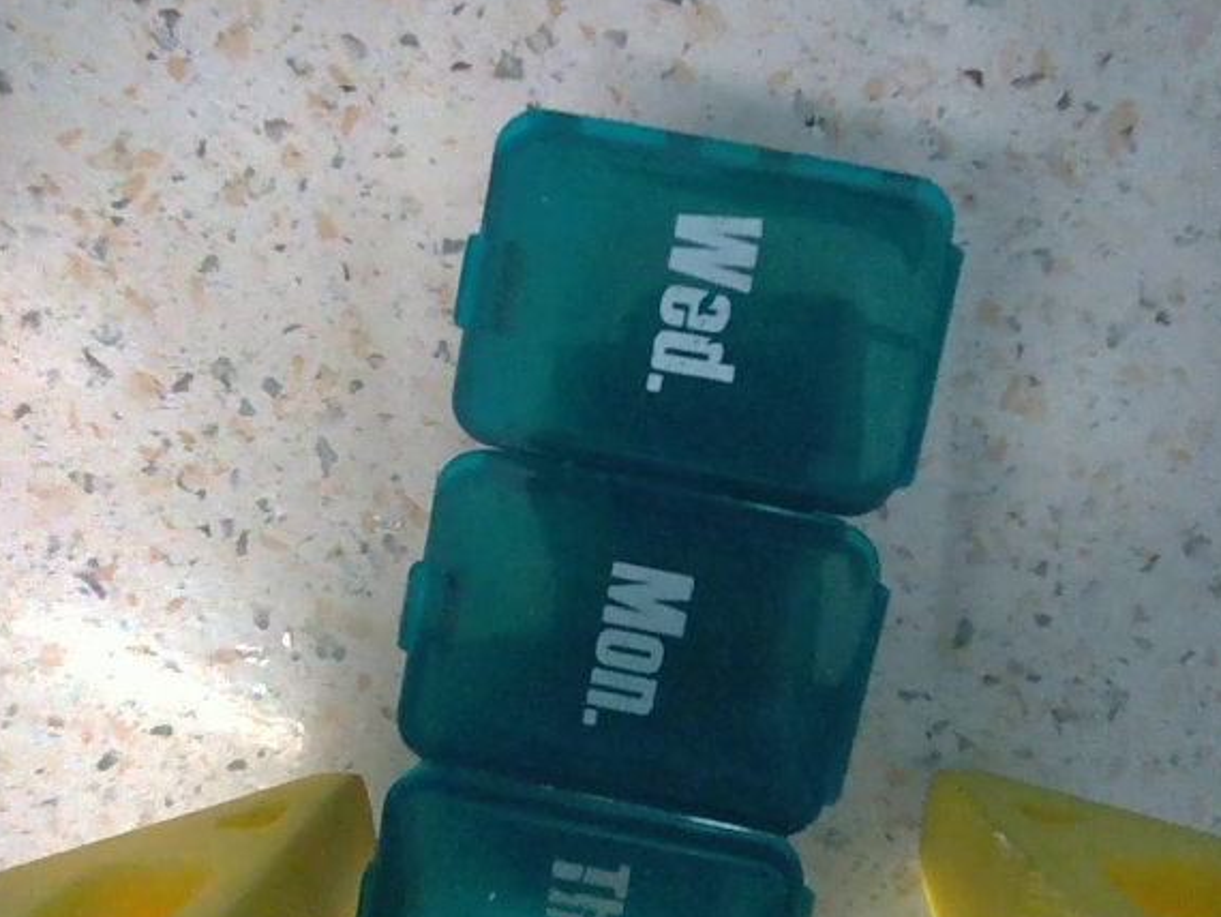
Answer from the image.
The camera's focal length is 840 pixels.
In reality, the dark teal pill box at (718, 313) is 3 centimetres wide.
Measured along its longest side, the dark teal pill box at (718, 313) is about 4 centimetres.
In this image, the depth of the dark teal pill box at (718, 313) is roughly 7 centimetres.
